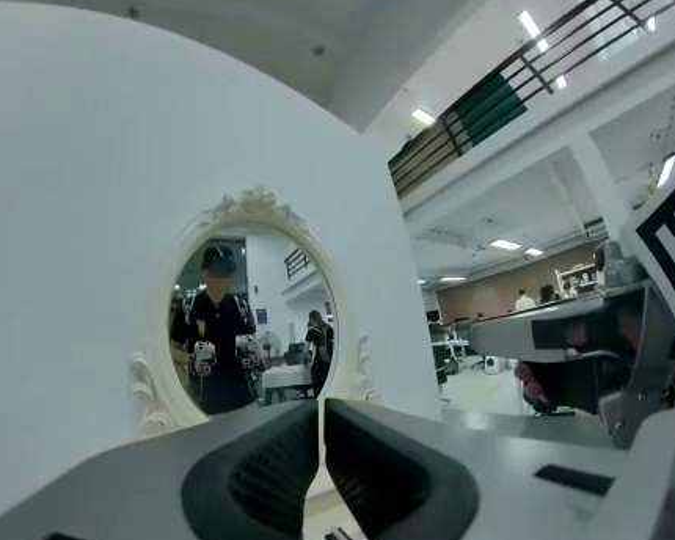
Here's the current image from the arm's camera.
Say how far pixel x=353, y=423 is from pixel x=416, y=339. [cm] Roughly 87.3 cm
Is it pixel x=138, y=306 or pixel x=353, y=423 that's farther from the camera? Pixel x=138, y=306
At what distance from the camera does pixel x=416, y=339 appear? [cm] Roughly 87.5 cm
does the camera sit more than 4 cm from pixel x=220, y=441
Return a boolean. True
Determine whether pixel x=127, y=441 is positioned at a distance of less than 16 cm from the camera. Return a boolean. False
